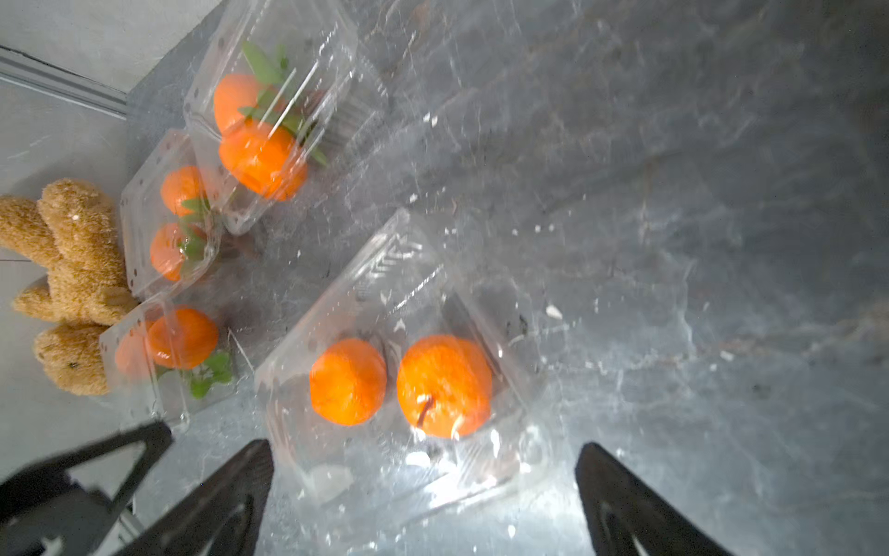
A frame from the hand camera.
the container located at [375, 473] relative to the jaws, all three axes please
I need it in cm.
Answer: left 4.4 centimeters, down 15.4 centimeters, forward 9.6 centimeters
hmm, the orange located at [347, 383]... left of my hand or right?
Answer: left
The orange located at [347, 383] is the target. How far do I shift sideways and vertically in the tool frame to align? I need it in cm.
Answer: left 5.7 centimeters, down 6.6 centimeters
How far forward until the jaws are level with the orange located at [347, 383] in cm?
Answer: 9.7 centimeters
